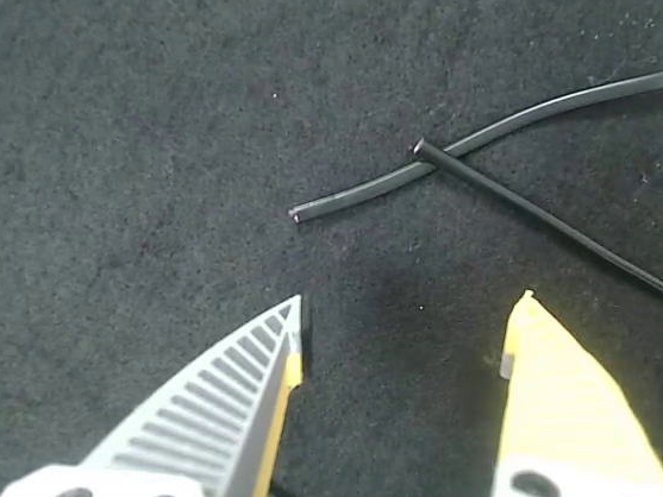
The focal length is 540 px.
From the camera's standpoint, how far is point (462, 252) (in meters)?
0.157

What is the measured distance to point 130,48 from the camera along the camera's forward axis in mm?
144

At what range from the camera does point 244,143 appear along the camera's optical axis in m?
0.149

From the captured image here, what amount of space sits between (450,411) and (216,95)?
0.114 m

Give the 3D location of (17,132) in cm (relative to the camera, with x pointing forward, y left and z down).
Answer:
(14.6, 8.5, -3.1)

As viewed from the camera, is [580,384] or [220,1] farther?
[220,1]

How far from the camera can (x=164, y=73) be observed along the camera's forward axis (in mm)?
146

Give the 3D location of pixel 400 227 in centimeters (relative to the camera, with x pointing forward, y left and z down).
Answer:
(15.5, -2.0, -0.6)

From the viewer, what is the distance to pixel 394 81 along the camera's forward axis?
14.9cm

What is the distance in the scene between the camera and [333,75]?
0.485ft

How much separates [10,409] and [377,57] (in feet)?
0.471

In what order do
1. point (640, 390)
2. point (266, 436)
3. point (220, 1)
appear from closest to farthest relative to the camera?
point (266, 436) → point (220, 1) → point (640, 390)

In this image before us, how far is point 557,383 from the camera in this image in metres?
0.099

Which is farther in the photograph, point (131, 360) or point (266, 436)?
point (131, 360)

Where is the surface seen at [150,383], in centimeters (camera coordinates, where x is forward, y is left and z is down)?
(15.8, 5.2, 3.9)

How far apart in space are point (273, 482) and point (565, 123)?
13.5 centimetres

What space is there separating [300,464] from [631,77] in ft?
0.483

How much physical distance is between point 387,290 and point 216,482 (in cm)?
8.8

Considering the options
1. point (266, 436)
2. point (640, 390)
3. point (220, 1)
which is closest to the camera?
point (266, 436)

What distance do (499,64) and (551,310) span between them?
73 millimetres

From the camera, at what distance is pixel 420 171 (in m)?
0.152

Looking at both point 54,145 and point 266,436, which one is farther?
point 54,145

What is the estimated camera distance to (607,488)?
74mm
